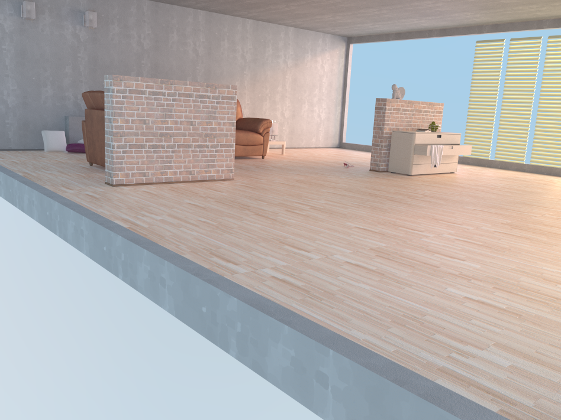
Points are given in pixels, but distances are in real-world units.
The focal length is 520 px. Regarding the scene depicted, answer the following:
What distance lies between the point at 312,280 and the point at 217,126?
3.46 metres

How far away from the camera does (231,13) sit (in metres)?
9.54

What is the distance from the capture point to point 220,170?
5.86 m

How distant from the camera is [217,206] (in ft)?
14.4

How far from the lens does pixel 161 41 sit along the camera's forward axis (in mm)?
8978

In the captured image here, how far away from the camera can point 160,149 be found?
5.36 meters

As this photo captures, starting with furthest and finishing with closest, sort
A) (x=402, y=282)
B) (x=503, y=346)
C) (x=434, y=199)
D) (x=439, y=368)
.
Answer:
(x=434, y=199), (x=402, y=282), (x=503, y=346), (x=439, y=368)

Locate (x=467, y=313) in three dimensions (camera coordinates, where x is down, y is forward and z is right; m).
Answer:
(0.45, 2.28, 0.82)

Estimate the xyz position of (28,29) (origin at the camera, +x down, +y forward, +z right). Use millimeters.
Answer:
(-2633, 7667, -3669)

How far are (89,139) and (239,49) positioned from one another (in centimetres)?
453

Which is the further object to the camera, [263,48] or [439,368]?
[263,48]

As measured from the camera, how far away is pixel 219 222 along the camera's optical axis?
12.4 feet

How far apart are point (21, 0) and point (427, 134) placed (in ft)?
20.0

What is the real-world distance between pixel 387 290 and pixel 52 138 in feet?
22.3

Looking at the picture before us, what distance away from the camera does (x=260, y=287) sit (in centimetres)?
248

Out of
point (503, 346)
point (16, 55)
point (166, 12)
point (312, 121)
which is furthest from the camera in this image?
point (312, 121)

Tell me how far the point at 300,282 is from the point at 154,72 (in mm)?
7331

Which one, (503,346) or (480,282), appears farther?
(480,282)

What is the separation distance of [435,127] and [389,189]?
2.36 m

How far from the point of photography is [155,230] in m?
3.48

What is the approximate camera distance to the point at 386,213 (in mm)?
4494

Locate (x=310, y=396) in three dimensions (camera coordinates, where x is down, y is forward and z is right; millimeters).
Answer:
(591, 1658, 95)

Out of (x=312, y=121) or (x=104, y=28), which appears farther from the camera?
(x=312, y=121)
